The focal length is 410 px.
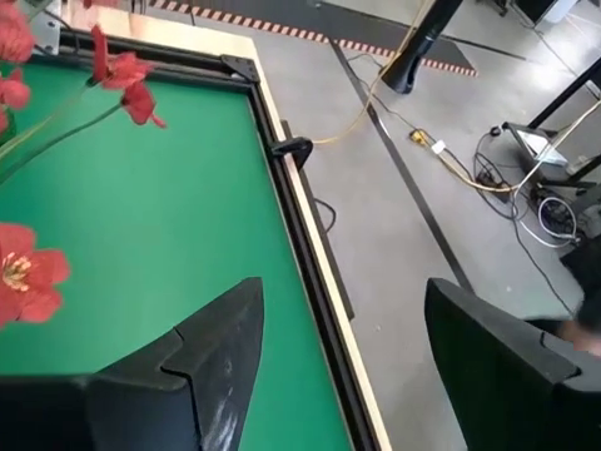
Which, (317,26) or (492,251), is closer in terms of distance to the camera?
(492,251)

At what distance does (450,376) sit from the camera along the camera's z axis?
90 mm

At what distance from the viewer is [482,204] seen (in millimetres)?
2625

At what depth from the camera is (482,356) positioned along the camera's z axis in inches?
3.01

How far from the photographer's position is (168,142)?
0.594 m

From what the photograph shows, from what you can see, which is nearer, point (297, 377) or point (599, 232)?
point (297, 377)

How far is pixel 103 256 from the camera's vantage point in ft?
1.499

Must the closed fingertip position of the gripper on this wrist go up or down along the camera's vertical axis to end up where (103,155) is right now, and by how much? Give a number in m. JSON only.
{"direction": "up", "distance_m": 0.111}

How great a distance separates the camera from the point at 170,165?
569 mm

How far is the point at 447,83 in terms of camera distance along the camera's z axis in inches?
140.23

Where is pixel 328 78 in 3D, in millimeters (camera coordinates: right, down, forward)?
(194, -1009, 2808)

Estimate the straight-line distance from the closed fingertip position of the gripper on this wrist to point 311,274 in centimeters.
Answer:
42.4

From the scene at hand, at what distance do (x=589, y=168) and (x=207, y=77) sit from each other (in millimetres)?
3345

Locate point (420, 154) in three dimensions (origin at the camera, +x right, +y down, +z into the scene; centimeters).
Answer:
(79.4, -46.9, 270.1)

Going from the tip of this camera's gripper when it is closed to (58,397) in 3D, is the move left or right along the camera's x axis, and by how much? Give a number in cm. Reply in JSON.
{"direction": "left", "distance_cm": 3.4}

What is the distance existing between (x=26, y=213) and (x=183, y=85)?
333 millimetres

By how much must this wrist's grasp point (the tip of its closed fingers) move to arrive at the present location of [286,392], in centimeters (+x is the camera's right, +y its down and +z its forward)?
(-2.8, 16.2, 33.3)

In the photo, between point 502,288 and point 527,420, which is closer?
point 527,420

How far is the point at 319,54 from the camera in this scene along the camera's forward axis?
9.710 feet

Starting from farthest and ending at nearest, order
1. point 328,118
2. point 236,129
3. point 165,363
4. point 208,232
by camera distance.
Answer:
point 328,118, point 236,129, point 208,232, point 165,363

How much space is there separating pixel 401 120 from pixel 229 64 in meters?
2.340

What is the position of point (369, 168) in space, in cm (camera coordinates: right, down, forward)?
(40.7, -33.2, 238.8)

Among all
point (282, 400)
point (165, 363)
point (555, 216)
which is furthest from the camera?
point (555, 216)

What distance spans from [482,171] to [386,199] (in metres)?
1.056

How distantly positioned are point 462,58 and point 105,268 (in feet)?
14.459

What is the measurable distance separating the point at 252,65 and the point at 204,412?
2.503 feet

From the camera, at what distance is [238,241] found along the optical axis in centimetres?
53.7
